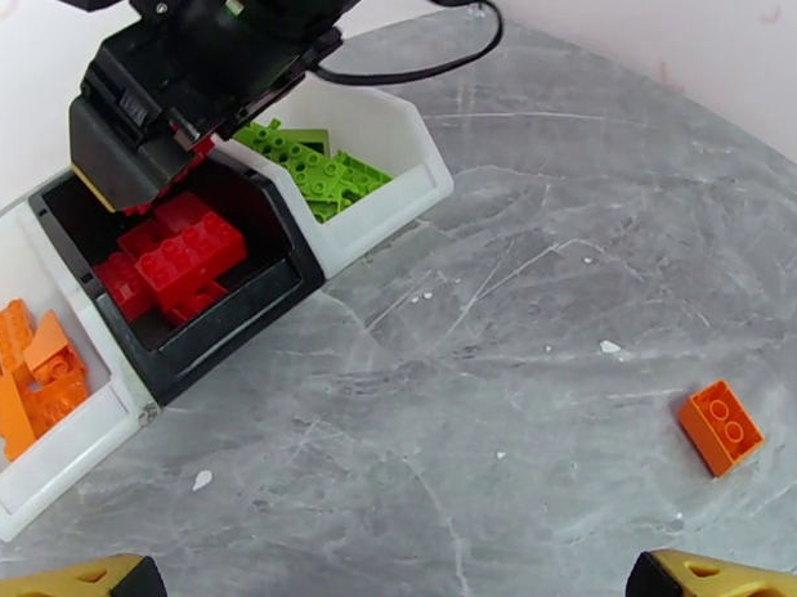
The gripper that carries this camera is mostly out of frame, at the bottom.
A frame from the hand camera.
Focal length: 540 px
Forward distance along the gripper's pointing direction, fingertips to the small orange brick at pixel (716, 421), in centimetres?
I'd say 14.5 centimetres.
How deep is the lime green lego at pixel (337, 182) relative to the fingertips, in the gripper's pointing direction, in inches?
12.3 inches or so.
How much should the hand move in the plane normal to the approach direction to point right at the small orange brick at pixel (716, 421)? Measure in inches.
Move 6.9 inches to the right and 3.2 inches down.
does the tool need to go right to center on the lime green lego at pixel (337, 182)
no
